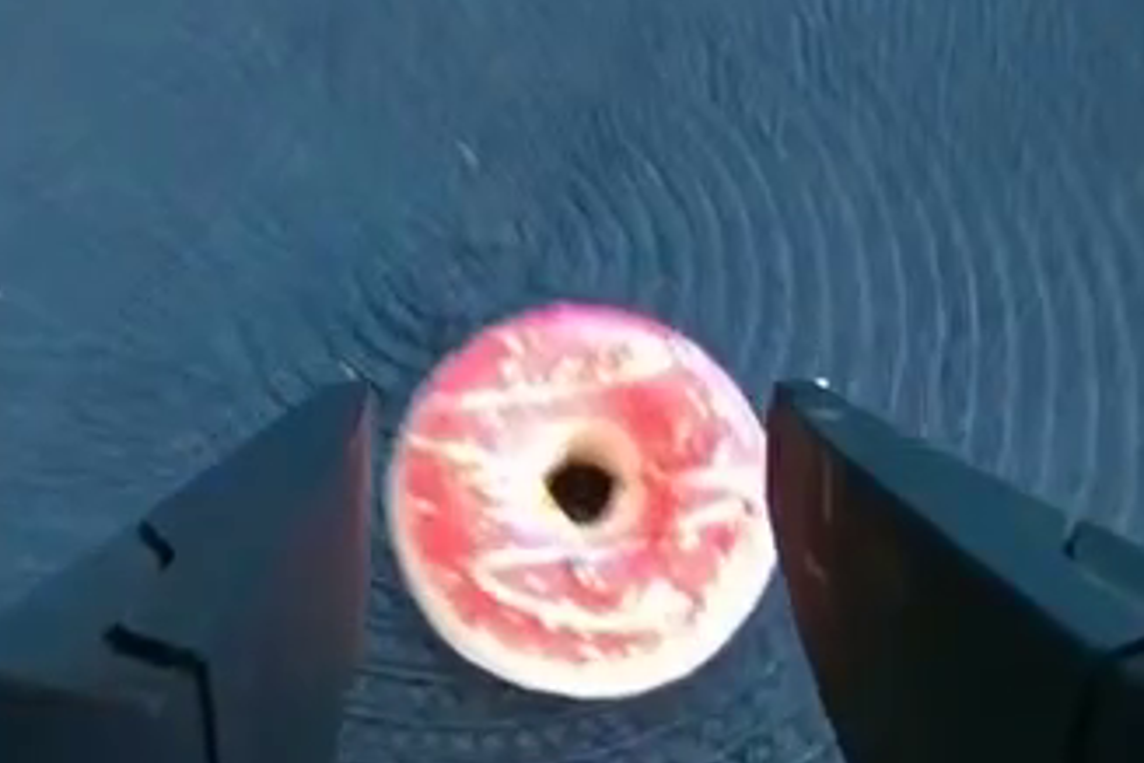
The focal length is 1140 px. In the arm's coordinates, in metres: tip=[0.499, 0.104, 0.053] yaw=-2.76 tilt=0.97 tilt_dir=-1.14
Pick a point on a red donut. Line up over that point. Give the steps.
Red donut: at (575, 488)
Where the gripper would land: (582, 549)
Gap right in the image ~ 0.000 m
Gap up in the image ~ 0.010 m
Image right, in the arm's axes = (cos(yaw), sin(yaw)) = (cos(-2.76), sin(-2.76)) = (-0.928, -0.372)
Image up, in the arm's axes = (-sin(yaw), cos(yaw)) = (0.372, -0.928)
Move = gap right * image right + gap up * image up = 0.000 * (-0.928, -0.372) + 0.010 * (0.372, -0.928) = (0.004, -0.009) m
New position = tip + move = (0.499, 0.104) + (0.004, -0.009) = (0.503, 0.095) m
Distance to move = sqrt(0.004**2 + (-0.009)**2) = 0.010 m
Lined up before moving (within 0.02 m)? 0.010 < 0.02, so yes
